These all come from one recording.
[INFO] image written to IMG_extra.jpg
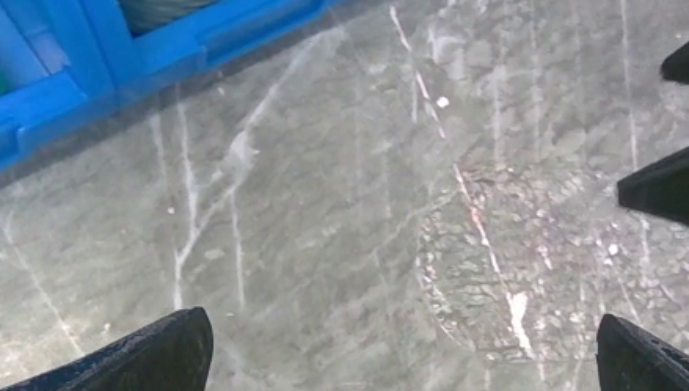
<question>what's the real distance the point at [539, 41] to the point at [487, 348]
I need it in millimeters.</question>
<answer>roughly 198 mm</answer>
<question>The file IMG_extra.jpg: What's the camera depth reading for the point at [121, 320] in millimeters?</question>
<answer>roughly 325 mm</answer>
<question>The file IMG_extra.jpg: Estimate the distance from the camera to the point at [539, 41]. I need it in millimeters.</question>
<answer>roughly 430 mm</answer>
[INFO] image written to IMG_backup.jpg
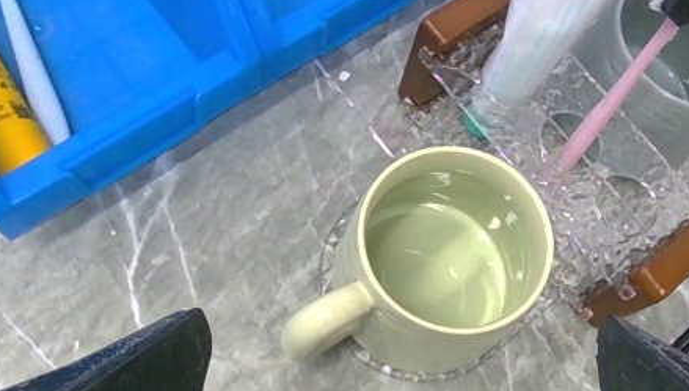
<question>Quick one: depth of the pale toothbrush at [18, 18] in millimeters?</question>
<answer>roughly 415 mm</answer>
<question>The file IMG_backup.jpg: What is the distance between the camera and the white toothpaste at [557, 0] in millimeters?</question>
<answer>roughly 301 mm</answer>
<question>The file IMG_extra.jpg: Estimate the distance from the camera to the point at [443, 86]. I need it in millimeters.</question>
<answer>roughly 402 mm</answer>
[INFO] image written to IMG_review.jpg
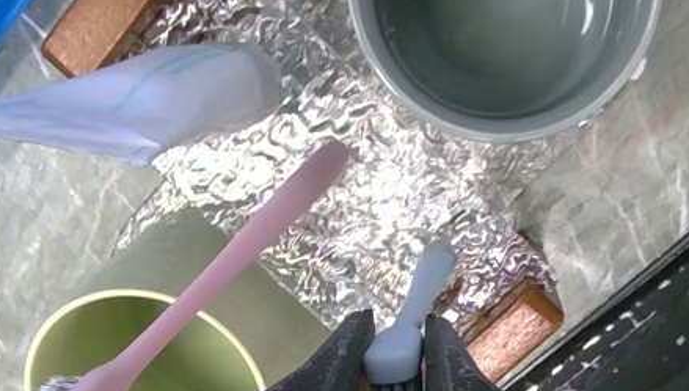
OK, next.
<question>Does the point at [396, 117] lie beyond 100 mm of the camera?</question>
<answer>yep</answer>
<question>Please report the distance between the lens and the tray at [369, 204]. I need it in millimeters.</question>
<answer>roughly 241 mm</answer>
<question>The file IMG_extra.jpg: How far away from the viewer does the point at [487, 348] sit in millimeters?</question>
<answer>roughly 374 mm</answer>
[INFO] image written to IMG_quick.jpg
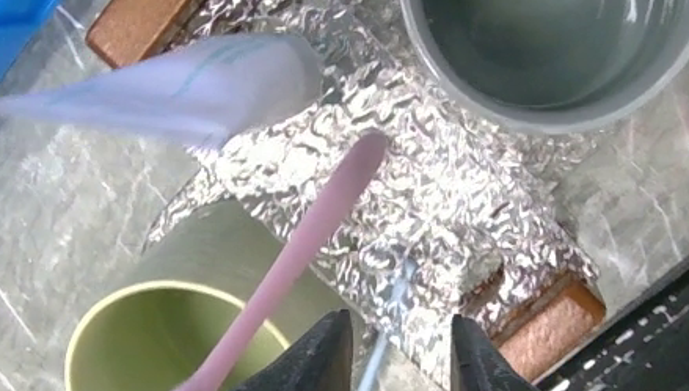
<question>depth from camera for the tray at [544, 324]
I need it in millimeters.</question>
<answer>roughly 227 mm</answer>
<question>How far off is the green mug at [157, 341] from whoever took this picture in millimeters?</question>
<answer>roughly 317 mm</answer>
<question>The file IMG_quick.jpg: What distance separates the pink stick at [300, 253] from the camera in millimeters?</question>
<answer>roughly 203 mm</answer>
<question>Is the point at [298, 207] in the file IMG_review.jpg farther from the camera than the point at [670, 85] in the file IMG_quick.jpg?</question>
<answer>nope</answer>
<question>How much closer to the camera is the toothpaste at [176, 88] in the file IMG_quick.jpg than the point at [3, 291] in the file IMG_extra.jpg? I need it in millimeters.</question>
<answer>150 mm</answer>
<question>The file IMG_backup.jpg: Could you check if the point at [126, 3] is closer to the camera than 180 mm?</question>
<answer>nope</answer>
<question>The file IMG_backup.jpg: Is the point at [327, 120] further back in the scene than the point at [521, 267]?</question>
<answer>yep</answer>
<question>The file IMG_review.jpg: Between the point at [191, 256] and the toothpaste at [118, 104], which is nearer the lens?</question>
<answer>the toothpaste at [118, 104]</answer>
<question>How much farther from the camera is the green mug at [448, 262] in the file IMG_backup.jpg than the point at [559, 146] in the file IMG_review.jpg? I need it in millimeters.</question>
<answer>99 mm</answer>
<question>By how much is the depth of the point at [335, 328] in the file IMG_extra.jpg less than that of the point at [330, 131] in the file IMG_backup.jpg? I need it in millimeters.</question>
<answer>66 mm</answer>
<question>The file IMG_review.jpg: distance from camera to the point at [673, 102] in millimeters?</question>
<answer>roughly 276 mm</answer>
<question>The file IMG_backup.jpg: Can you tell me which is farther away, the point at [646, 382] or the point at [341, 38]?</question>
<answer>the point at [341, 38]</answer>
